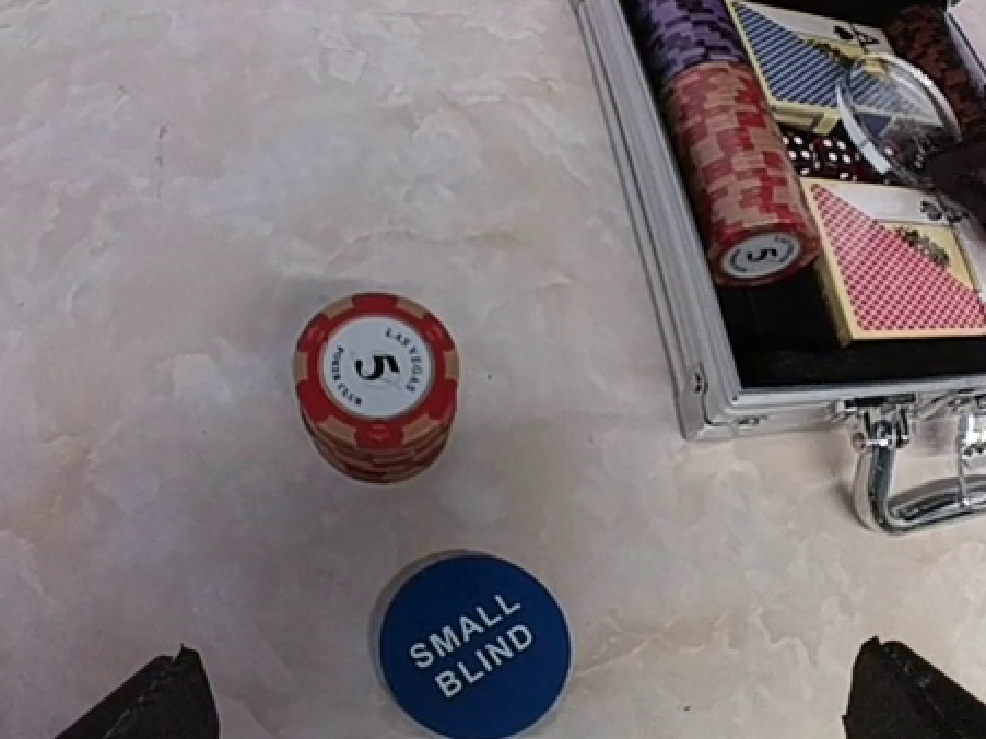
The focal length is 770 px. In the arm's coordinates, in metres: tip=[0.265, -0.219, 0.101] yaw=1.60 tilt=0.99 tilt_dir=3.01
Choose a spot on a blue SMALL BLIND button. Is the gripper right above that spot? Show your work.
Blue SMALL BLIND button: pixel (473, 648)
Going straight down, the gripper lands at: (435, 708)
Gap right in the image ≈ 0.009 m
Gap up in the image ≈ 0.016 m
Image right, in the arm's axes = (cos(yaw), sin(yaw)) = (cos(1.60), sin(1.60)) = (-0.029, 1.000)
Image up, in the arm's axes = (-sin(yaw), cos(yaw)) = (-1.000, -0.029)
Move = gap right × image right + gap up × image up = 0.009 × (-0.029, 1.000) + 0.016 × (-1.000, -0.029) = (-0.016, 0.009) m
New position = tip + move = (0.265, -0.219) + (-0.016, 0.009) = (0.249, -0.210) m
Length of the move = √((-0.016)² + 0.009²) = 0.018 m
Lined up (within 0.02 m)? 0.018 < 0.02, so yes
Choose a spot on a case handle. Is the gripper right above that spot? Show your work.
Case handle: pixel (952, 458)
Going straight down, the gripper lands at: (435, 708)
Gap right in the image ≈ 0.179 m
Gap up in the image ≈ 0.072 m
Image right, in the arm's axes = (cos(yaw), sin(yaw)) = (cos(1.60), sin(1.60)) = (-0.029, 1.000)
Image up, in the arm's axes = (-sin(yaw), cos(yaw)) = (-1.000, -0.029)
Move = gap right × image right + gap up × image up = 0.179 × (-0.029, 1.000) + 0.072 × (-1.000, -0.029) = (-0.077, 0.177) m
New position = tip + move = (0.265, -0.219) + (-0.077, 0.177) = (0.188, -0.042) m
Length of the move = √((-0.077)² + 0.177²) = 0.193 m
Lined up (within 0.02 m)? 0.193 ≥ 0.02, so no
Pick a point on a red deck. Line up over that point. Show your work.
Red deck: pixel (901, 254)
Going straight down, the gripper lands at: (435, 708)
Gap right in the image ≈ 0.156 m
Gap up in the image ≈ 0.140 m
Image right, in the arm's axes = (cos(yaw), sin(yaw)) = (cos(1.60), sin(1.60)) = (-0.029, 1.000)
Image up, in the arm's axes = (-sin(yaw), cos(yaw)) = (-1.000, -0.029)
Move = gap right × image right + gap up × image up = 0.156 × (-0.029, 1.000) + 0.140 × (-1.000, -0.029) = (-0.145, 0.152) m
New position = tip + move = (0.265, -0.219) + (-0.145, 0.152) = (0.120, -0.067) m
Length of the move = √((-0.145)² + 0.152²) = 0.210 m
Lined up to begin with (within 0.02 m)? 0.210 ≥ 0.02, so no
